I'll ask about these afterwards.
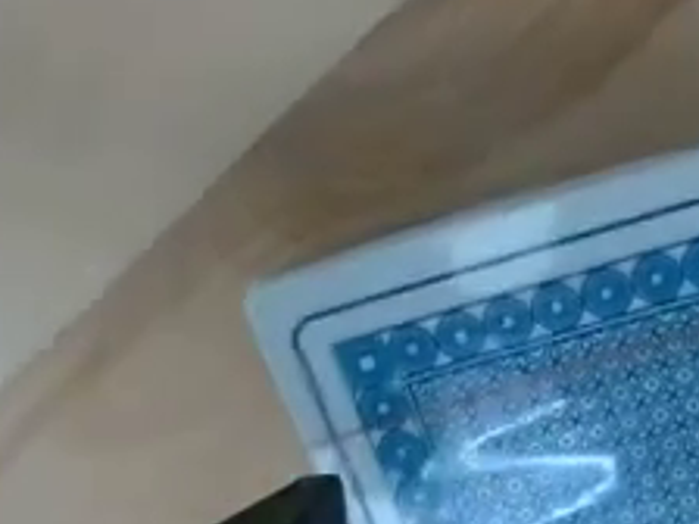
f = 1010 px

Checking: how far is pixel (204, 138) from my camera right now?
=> About 138 mm.
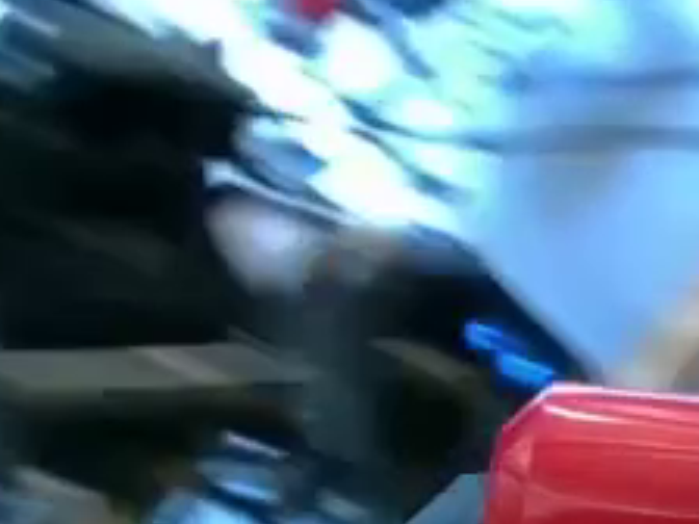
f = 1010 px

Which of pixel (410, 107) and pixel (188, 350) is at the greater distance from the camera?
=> Pixel (410, 107).
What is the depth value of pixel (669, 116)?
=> About 3368 mm.
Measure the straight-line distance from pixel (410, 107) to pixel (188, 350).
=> About 4382 mm.
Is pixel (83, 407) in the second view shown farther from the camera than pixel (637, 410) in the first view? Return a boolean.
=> True
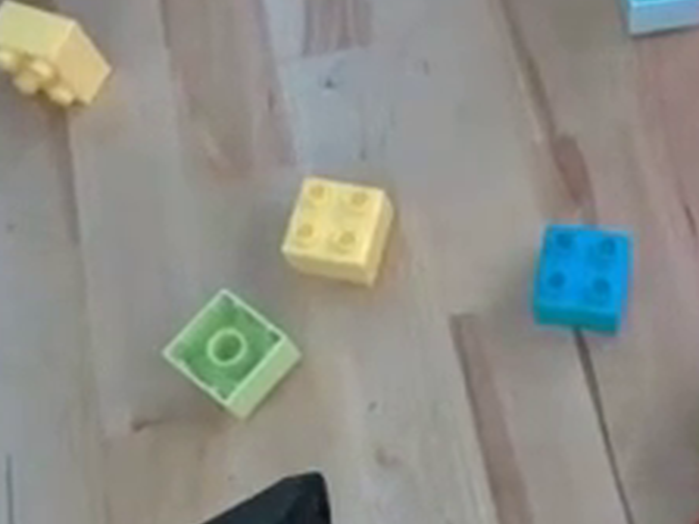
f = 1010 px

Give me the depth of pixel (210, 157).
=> About 434 mm.
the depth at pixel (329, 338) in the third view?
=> About 390 mm.
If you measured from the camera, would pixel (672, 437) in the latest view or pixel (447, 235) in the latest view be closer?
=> Pixel (672, 437) in the latest view.
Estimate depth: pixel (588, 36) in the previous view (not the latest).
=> About 4537 mm.
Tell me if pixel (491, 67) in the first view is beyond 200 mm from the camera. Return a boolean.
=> False
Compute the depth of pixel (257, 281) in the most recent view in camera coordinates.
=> About 407 mm.
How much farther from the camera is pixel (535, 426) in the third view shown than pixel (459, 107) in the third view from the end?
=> 231 mm.
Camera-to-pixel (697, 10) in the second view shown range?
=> About 3856 mm.
